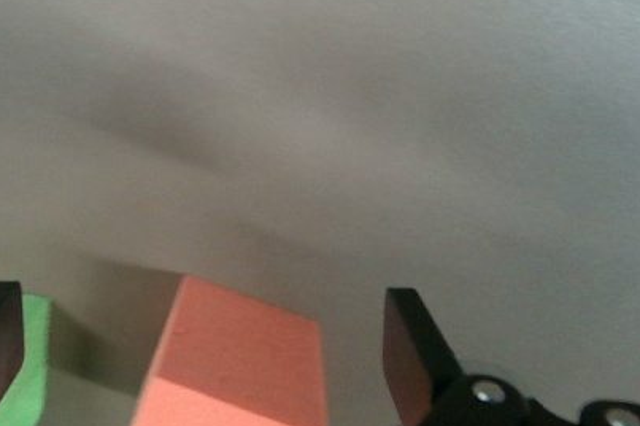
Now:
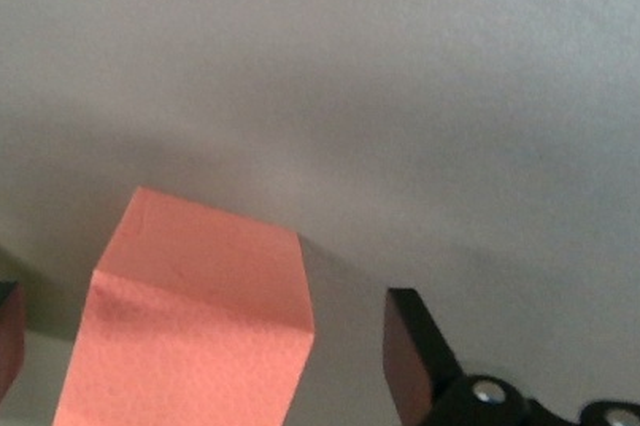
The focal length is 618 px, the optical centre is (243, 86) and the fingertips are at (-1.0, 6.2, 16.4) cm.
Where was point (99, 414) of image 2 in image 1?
out of view
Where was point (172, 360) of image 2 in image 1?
out of view
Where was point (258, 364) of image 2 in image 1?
out of view
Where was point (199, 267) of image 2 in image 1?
[235, 369]
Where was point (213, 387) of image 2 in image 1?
out of view
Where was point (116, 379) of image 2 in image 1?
out of view
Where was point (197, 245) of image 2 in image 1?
[234, 343]
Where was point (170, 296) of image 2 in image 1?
[212, 400]
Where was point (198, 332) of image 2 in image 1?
out of view
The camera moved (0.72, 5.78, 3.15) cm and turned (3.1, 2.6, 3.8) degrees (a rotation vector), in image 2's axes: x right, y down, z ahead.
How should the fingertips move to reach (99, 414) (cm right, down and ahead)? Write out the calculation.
Match in image 1: out of view, so can't triangulate
Depth by eye ~ 16.5 cm
Right of the camera = (x - centre x) * depth / focal length = (99 - 243) * 16.5 / 618 = -3.8 cm
Down from the camera = (y - centre y) * depth / focal length = (414 - 86) * 16.5 / 618 = 8.8 cm
From the fingertips = (right, down, depth) - fingertips = (-3.8, 8.8, 16.5) - (-1.0, 6.2, 16.4) = (-2.8, 2.6, 0.1) cm
Is that point where the fingertips would close? no
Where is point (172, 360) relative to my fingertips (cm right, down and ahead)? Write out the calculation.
Match in image 1: out of view, so can't triangulate
Depth by eye ~ 16.1 cm
Right of the camera = (x - centre x) * depth / focal length = (172 - 243) * 16.1 / 618 = -1.8 cm
Down from the camera = (y - centre y) * depth / focal length = (360 - 86) * 16.1 / 618 = 7.1 cm
From the fingertips = (right, down, depth) - fingertips = (-1.8, 7.1, 16.1) - (-1.0, 6.2, 16.4) = (-0.8, 0.9, -0.3) cm
Is that point where the fingertips would close? yes
